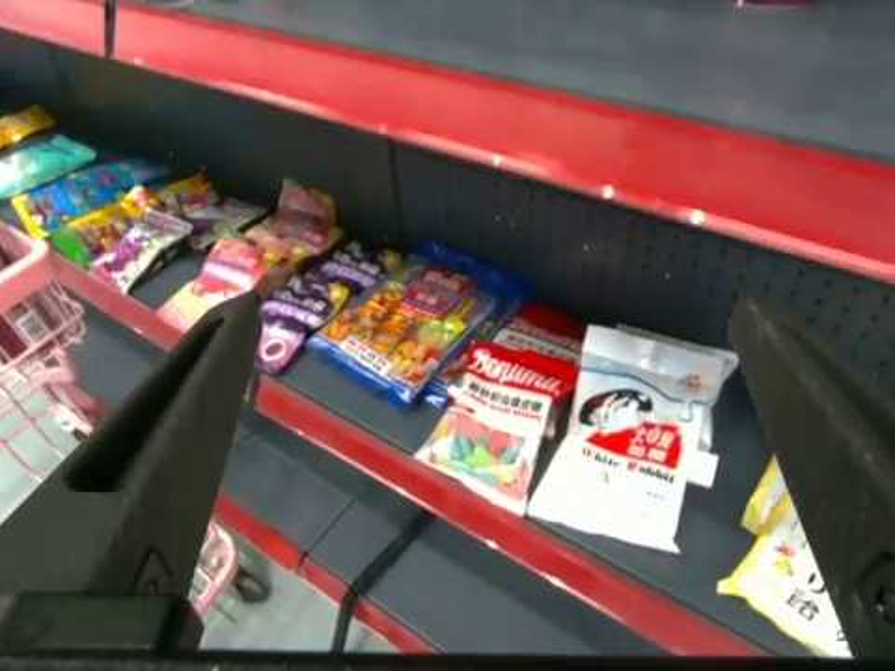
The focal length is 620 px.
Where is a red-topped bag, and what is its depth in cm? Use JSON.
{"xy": [511, 392], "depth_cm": 65.7}
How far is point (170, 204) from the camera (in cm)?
102.4
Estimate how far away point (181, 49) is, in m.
0.426
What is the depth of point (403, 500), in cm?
105.4
